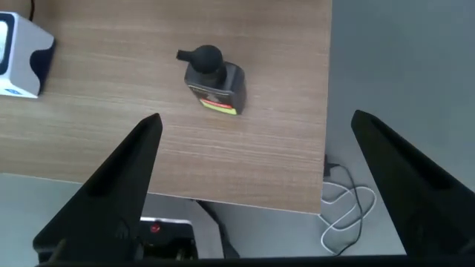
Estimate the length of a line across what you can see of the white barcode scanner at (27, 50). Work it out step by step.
Physical span ~ 11.5 cm
Edges: (27, 19), (27, 97)
Apparent span = 97 - 19 = 78 px
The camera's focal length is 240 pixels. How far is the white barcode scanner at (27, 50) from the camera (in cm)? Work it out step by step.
Depth = focal length * physical span / apparent span = 240 * 11.5 / 78 = 35.4 cm
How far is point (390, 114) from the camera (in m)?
1.015
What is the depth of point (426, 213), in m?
0.072
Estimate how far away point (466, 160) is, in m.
0.956
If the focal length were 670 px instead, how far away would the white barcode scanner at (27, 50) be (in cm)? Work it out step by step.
Depth = focal length * physical span / apparent span = 670 * 11.5 / 78 = 98.8 cm
